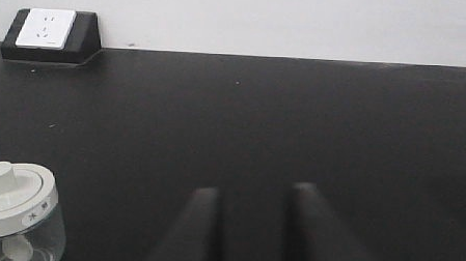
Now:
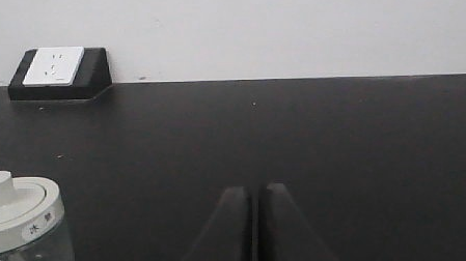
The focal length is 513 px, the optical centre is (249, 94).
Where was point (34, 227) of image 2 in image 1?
[33, 215]
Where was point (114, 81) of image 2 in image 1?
[104, 46]
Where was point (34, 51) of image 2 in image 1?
[27, 11]
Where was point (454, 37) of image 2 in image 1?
[430, 31]
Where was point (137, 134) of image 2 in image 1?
[125, 107]
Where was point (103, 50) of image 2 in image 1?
[94, 15]
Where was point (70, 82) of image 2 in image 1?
[61, 46]
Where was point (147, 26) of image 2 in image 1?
out of view
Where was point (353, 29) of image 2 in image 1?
[336, 15]
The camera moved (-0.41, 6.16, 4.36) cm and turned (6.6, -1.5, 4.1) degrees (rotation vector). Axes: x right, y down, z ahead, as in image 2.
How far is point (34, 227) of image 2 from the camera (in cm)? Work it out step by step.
In image 1: (33, 215)
Lens distortion: small
Without the rotation = (33, 215) rotated by (-6.6, 1.5, -4.1) degrees = (53, 293)
Shift in y = 293 - 227 = 66 px
Pixels from centre = 293 - 94 = 199 px
Depth = (focal length * move down - pixels from centre * move ahead) / shift = (513 * 6.16 - 199 * 4.36) / 66 = (3160.08 - 867.64) / 66 = 2292.44 / 66 = 34.7 cm
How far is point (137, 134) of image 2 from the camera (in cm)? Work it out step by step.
In image 1: (125, 107)
Lens distortion: small
Without the rotation = (125, 107) rotated by (-6.6, 1.5, -4.1) degrees = (141, 175)
Shift in y = 175 - 134 = 41 px
Pixels from centre = 175 - 94 = 81 px
Depth = (focal length * move down - pixels from centre * move ahead) / shift = (513 * 6.16 - 81 * 4.36) / 41 = (3160.08 - 353.16) / 41 = 2806.92 / 41 = 68.5 cm
